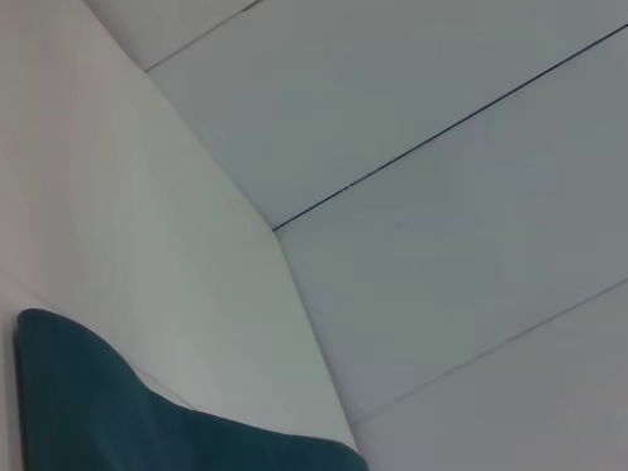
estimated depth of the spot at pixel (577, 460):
94.7 centimeters.
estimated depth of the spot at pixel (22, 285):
44.2 centimeters.
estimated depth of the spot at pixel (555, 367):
101.8 centimeters.
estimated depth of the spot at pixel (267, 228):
128.4 centimeters.
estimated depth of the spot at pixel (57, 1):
83.4 centimeters.
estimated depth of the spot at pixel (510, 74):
122.6 centimeters.
